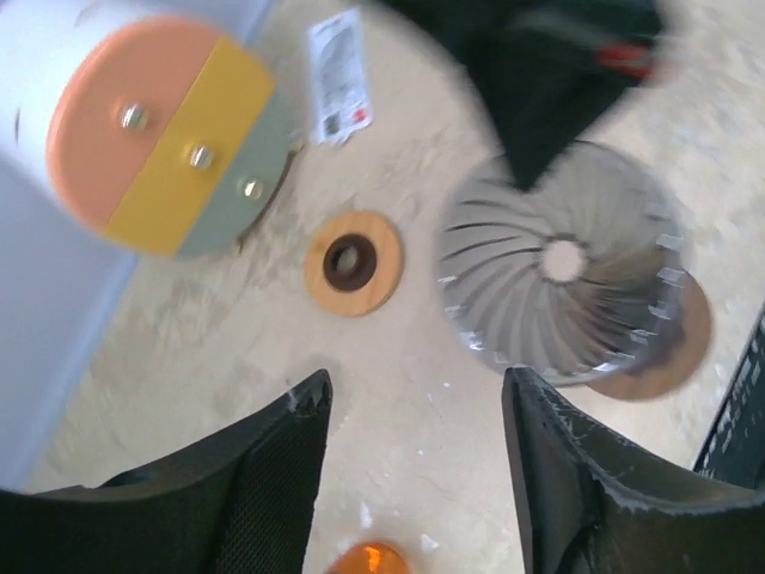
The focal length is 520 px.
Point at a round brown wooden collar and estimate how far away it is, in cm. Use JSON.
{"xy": [355, 250], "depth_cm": 57.1}
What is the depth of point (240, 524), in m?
0.081
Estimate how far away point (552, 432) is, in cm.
9.8
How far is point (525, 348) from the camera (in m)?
0.235
